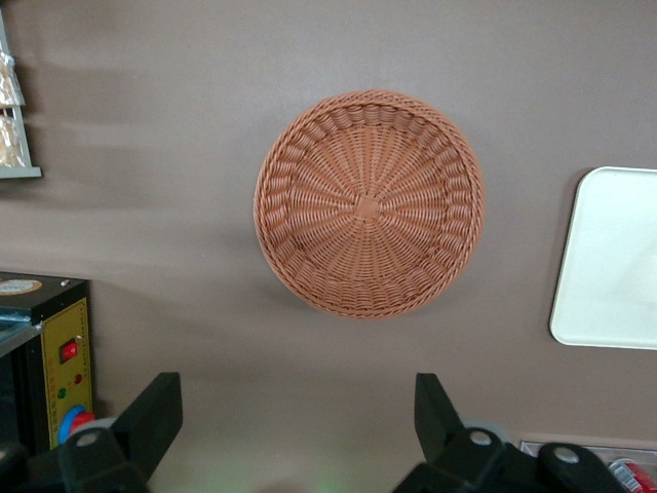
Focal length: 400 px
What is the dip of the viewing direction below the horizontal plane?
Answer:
78°.
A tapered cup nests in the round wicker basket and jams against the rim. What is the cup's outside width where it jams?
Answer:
274 mm.
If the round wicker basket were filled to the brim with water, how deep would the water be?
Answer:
56 mm.
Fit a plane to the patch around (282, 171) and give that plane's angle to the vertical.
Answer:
31°.
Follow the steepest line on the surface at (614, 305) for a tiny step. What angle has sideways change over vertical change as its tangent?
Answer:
90°.
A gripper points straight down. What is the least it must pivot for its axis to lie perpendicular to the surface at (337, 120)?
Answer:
56°.
